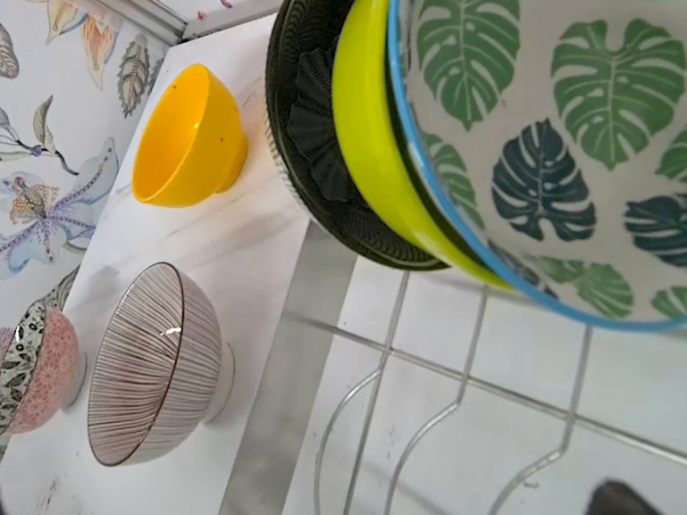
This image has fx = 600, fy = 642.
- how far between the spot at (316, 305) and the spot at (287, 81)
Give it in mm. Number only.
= 104
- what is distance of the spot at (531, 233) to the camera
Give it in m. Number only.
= 0.183
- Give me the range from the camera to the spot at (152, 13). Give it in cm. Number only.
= 72.4
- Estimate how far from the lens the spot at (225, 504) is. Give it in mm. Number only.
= 243
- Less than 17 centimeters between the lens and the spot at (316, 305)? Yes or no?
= no
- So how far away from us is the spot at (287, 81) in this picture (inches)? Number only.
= 7.4
